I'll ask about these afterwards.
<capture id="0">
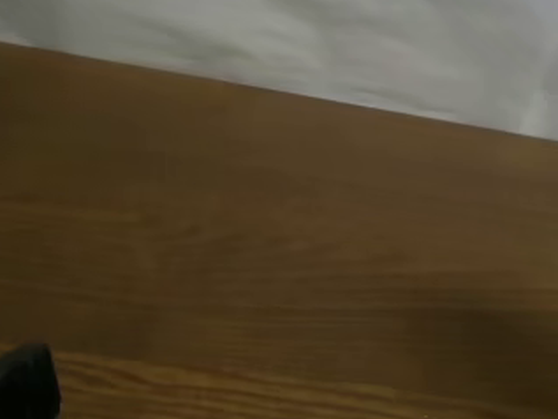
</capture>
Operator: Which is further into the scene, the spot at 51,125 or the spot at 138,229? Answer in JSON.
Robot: {"estimate": "spot at 51,125"}
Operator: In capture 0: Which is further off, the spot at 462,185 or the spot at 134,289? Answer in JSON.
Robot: {"estimate": "spot at 462,185"}
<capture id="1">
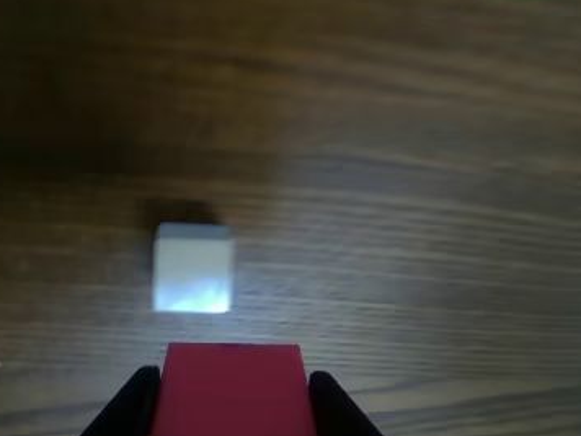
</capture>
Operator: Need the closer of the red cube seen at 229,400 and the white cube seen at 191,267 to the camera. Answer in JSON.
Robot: {"estimate": "red cube"}
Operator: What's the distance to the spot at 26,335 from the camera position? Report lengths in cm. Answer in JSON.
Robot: {"estimate_cm": 19.5}
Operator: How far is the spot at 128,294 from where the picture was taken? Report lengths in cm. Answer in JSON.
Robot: {"estimate_cm": 20.0}
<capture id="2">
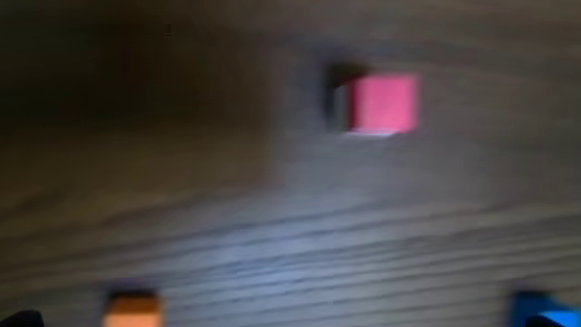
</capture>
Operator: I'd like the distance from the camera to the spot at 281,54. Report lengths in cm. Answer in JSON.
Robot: {"estimate_cm": 26.9}
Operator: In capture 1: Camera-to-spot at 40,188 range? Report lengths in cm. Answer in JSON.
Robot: {"estimate_cm": 18.7}
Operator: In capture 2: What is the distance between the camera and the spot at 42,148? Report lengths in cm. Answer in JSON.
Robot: {"estimate_cm": 25.1}
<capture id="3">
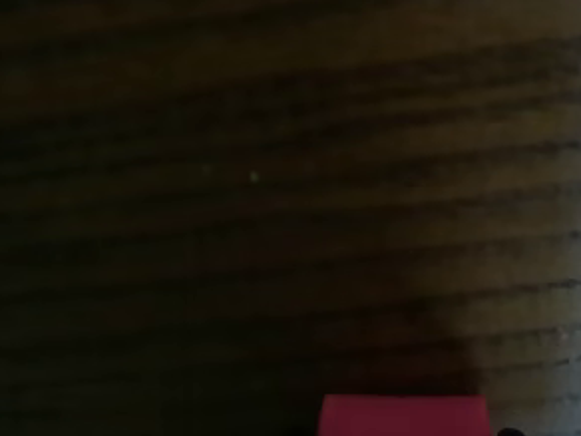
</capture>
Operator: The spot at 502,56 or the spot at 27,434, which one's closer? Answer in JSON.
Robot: {"estimate": "spot at 502,56"}
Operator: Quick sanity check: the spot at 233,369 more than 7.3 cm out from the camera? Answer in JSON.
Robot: {"estimate": true}
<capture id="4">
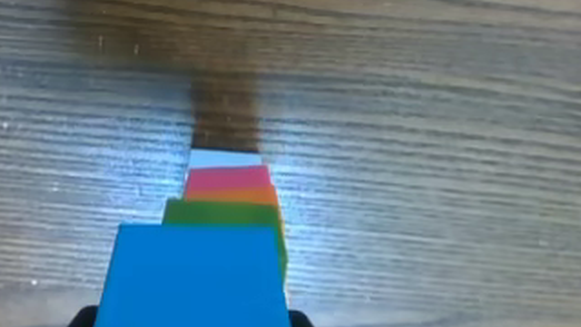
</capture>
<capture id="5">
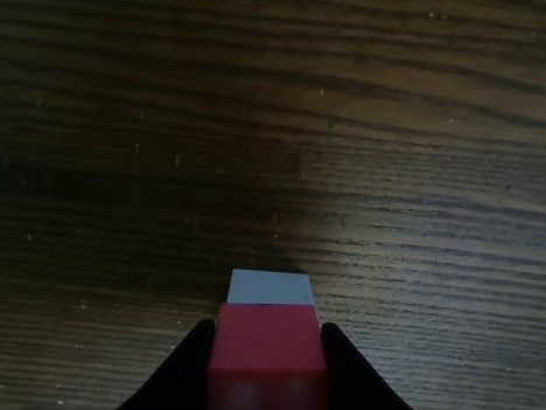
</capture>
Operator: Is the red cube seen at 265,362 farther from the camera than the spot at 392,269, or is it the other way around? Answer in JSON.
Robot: {"estimate": "spot at 392,269"}
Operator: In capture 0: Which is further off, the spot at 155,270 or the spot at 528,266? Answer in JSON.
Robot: {"estimate": "spot at 528,266"}
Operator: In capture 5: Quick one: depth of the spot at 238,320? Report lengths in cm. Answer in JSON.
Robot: {"estimate_cm": 9.1}
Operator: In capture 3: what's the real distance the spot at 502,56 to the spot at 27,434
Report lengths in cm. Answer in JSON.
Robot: {"estimate_cm": 9.4}
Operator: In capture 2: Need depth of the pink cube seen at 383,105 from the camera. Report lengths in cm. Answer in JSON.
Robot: {"estimate_cm": 24.3}
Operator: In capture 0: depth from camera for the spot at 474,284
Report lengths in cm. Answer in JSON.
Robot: {"estimate_cm": 40.3}
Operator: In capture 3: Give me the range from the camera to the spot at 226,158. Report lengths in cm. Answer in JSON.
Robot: {"estimate_cm": 9.5}
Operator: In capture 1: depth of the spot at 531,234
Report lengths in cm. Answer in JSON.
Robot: {"estimate_cm": 23.1}
